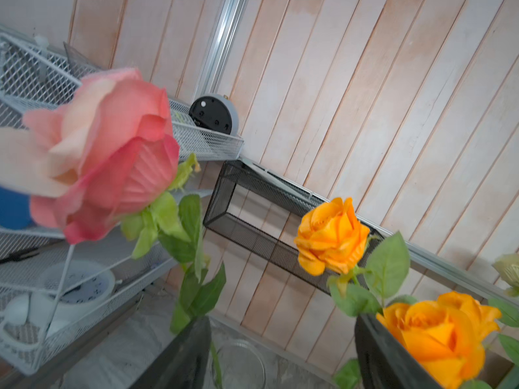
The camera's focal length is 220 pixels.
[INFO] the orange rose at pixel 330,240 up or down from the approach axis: down
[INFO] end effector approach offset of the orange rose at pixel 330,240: 0.082 metres
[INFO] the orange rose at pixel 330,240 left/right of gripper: right
